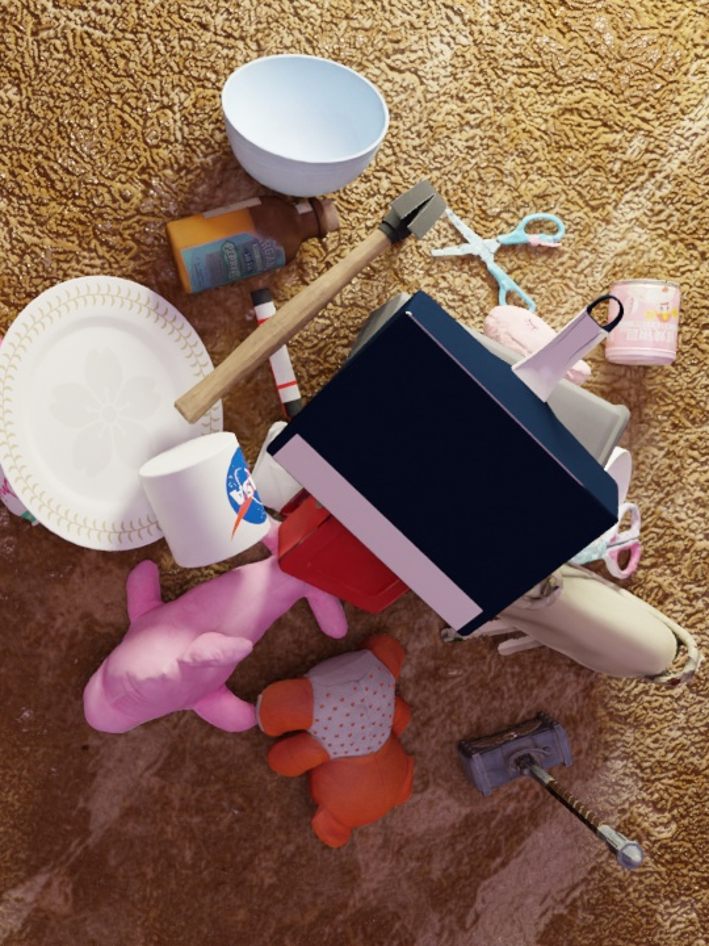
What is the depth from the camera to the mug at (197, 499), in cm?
108.4
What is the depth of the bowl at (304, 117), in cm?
109.9
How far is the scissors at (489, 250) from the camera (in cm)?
117.8
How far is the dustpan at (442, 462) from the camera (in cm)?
97.3
